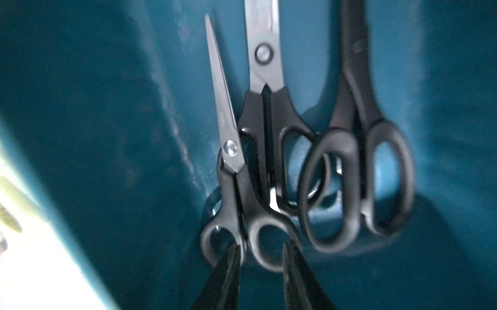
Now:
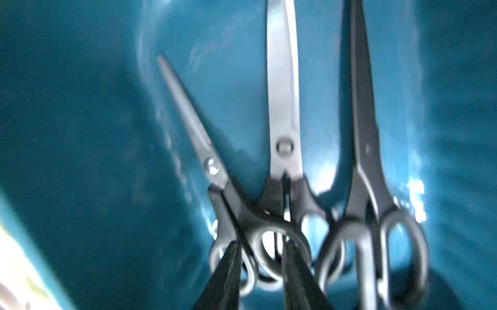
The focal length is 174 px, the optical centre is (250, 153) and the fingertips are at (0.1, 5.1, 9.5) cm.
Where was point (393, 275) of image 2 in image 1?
[378, 203]
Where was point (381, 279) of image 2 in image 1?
[365, 199]
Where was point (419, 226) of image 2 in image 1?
[408, 143]
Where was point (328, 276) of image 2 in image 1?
[312, 203]
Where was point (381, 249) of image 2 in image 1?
[366, 167]
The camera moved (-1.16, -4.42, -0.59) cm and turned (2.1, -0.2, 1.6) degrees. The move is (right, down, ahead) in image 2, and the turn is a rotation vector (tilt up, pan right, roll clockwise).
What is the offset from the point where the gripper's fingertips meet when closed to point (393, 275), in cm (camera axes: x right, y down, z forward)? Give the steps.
In image 1: (378, 203)
Lens distortion: small, but non-square pixels can throw off triangulation
Depth ≈ 11.4 cm
Right of the camera ≈ 9.4 cm
Down from the camera ≈ 7.5 cm
Offset = (right, down, depth) − fingertips = (9.4, 7.5, 11.4) − (0.1, 5.1, 9.5) = (9.3, 2.4, 1.9) cm
Between the fingers? no
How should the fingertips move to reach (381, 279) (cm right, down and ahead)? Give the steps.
In image 1: (365, 199)
Lens distortion: small
With the camera's turn undone = (365, 199) rotated by (-2.1, 0.2, -1.6) degrees = (368, 203)
Shift in y = 203 − 279 = -76 px
Pixels from centre = 203 − 153 = 50 px
Depth = (focal length × move down − pixels from centre × move ahead) ÷ shift = (174 × (-4.42) − 50 × (-0.59)) ÷ (-76) = (-769.08 − (-29.5)) ÷ (-76) = -739.58 ÷ (-76) = 9.7 cm
Right of the camera ≈ 7.3 cm
Down from the camera ≈ 6.6 cm
Offset = (right, down, depth) − fingertips = (7.3, 6.6, 9.7) − (0.1, 5.1, 9.5) = (7.2, 1.5, 0.2) cm
Between the fingers? no
